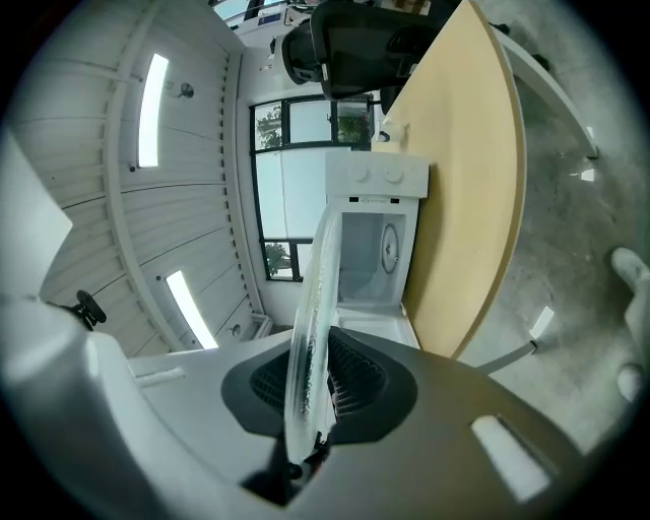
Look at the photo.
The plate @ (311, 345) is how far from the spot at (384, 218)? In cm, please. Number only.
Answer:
57.2
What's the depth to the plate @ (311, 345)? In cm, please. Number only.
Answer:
8.8
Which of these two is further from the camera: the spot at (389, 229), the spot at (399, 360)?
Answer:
spot at (389, 229)
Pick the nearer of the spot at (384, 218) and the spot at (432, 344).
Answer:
spot at (432, 344)
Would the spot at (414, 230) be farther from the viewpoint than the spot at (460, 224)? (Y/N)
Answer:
Y
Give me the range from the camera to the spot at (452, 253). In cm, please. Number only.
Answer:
24.8
